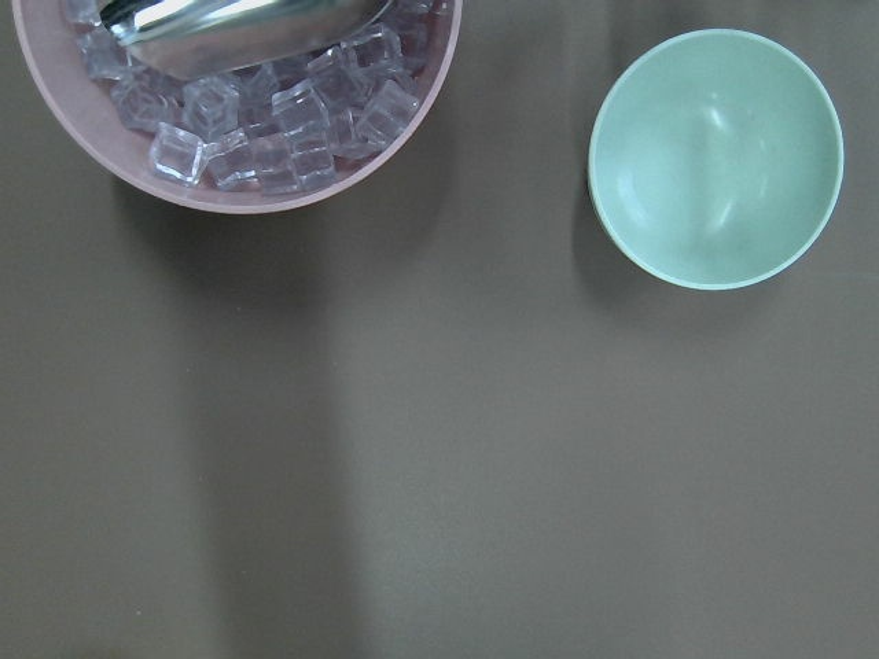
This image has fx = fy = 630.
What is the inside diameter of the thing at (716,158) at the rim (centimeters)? 13
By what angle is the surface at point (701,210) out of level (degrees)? 6
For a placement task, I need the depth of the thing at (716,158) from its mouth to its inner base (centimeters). 5
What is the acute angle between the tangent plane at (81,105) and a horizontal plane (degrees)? 75
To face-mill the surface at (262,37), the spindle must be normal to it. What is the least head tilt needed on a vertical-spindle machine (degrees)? 58
